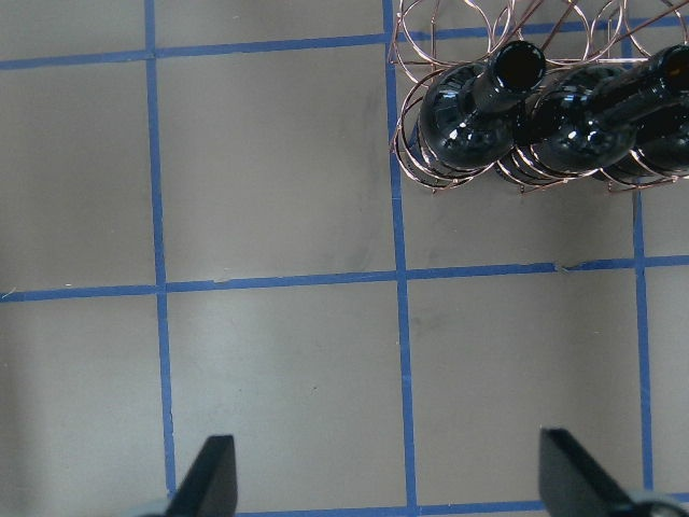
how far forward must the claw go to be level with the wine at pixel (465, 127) approximately 6.8 inches
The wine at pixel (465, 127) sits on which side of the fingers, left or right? right
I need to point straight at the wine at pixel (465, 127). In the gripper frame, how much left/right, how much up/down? right by 2.5 inches, then up by 5.0 inches
